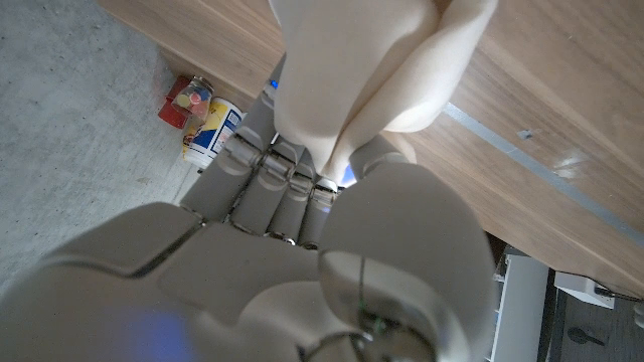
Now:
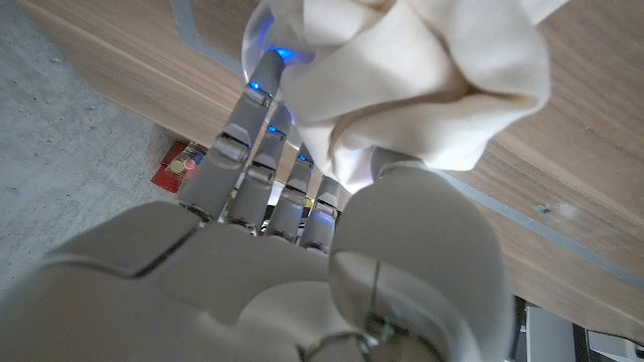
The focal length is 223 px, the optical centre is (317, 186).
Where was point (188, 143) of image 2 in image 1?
[193, 77]
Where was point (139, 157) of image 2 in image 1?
[145, 89]
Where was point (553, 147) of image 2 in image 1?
[540, 61]
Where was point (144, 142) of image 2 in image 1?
[149, 73]
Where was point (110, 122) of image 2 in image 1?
[115, 45]
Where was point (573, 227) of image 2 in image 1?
[550, 154]
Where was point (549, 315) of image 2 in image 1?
[528, 269]
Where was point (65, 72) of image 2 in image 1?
out of view
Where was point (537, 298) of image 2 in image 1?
[515, 238]
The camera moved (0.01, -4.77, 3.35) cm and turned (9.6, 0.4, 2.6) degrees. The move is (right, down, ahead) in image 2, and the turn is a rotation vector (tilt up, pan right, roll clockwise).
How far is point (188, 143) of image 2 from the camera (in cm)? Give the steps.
Same point in image 1: (193, 77)
Lens distortion: small, but non-square pixels can throw off triangulation
Depth by eye ~ 67.2 cm
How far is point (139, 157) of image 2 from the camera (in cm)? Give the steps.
Same point in image 1: (145, 89)
Lens distortion: small, but non-square pixels can throw off triangulation
Depth by eye ~ 62.2 cm
